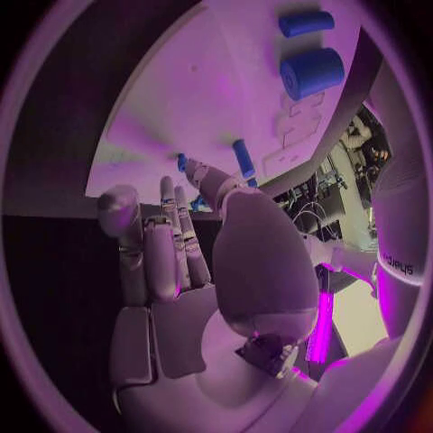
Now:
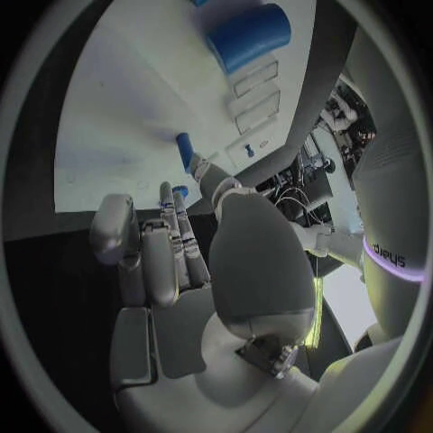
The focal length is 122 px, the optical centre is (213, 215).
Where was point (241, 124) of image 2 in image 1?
[286, 139]
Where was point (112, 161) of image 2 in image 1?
[164, 151]
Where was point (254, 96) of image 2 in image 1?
[302, 117]
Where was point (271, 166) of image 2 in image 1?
[292, 179]
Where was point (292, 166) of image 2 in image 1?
[310, 181]
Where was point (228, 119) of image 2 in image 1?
[273, 133]
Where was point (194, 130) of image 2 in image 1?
[247, 138]
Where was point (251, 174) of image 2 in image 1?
[274, 185]
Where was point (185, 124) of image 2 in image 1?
[242, 130]
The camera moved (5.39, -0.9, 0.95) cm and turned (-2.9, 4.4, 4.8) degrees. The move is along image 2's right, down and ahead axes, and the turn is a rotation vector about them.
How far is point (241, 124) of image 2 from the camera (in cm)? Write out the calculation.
In image 1: (286, 139)
Lens distortion: too large to triangulate
Estimated depth ≈ 14.6 cm
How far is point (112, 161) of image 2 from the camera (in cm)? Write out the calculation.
In image 1: (164, 151)
Lens distortion: too large to triangulate
Estimated depth ≈ 11.8 cm
